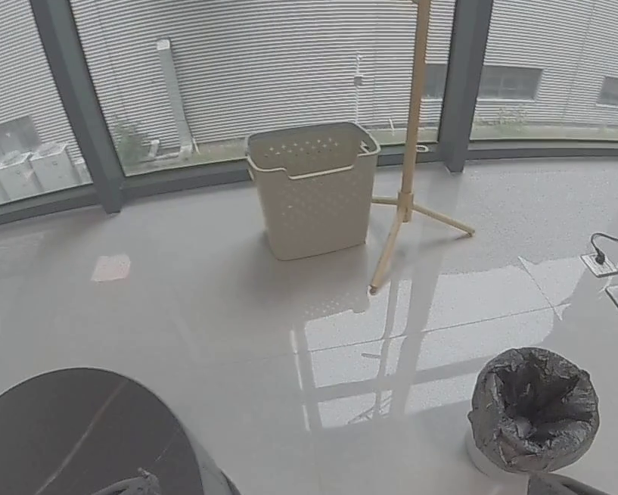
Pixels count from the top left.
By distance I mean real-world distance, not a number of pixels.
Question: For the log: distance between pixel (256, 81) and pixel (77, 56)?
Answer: 0.67 m.

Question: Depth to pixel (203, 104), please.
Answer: 1.52 m.

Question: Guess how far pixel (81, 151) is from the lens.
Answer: 1.38 m.

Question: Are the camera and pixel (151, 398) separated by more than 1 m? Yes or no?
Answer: No.

